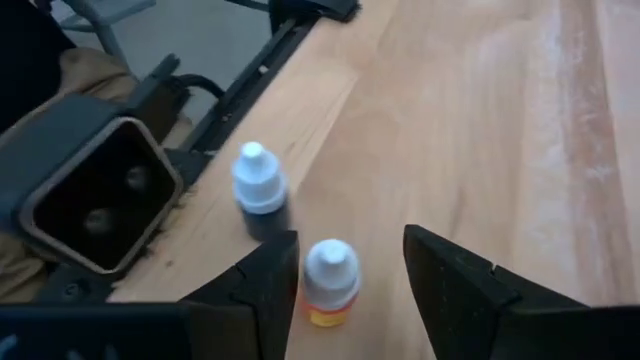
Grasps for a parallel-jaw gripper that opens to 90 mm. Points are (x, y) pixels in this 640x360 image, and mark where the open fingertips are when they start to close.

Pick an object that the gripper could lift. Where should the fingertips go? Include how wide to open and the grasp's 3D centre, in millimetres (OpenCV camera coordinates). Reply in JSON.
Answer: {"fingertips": [[210, 219], [318, 202]], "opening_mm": 40, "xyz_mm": [-20, 11, 119]}

